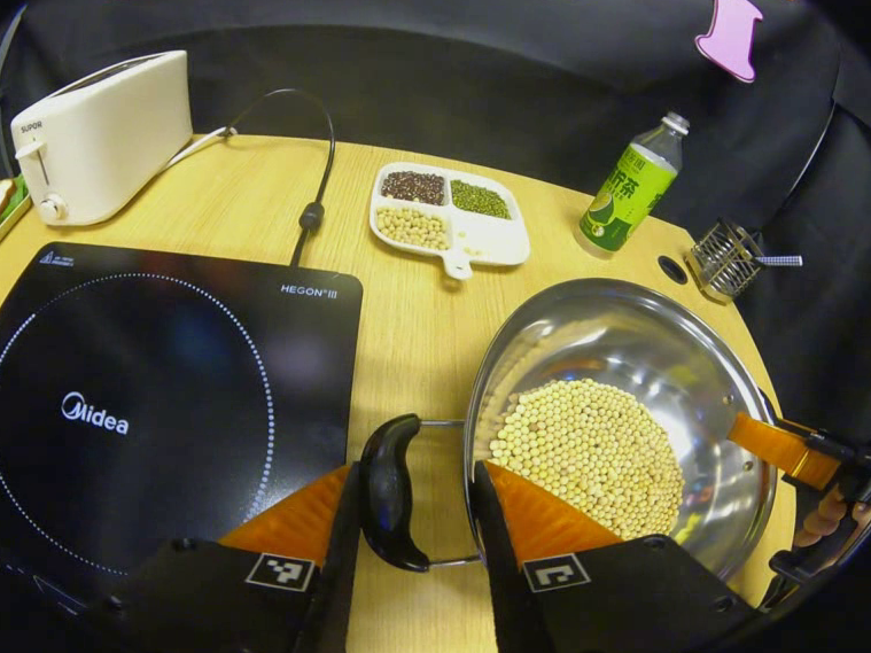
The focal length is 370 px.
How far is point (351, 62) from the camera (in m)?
0.393
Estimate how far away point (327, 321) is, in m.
0.192
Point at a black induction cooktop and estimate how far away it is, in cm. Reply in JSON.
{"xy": [160, 390], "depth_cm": 13.8}
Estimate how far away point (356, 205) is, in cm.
32.8
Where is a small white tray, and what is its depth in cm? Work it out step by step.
Location: (496, 238)
Opposite edges: (369, 207), (528, 239)
Size in the image = √((528 - 369)² + (239 - 207)²) = 162 px
True size ≈ 15.2 cm
Distance from the camera = focal length × true size / size in the image = 370 × 15.2 / 162 = 34.7 cm
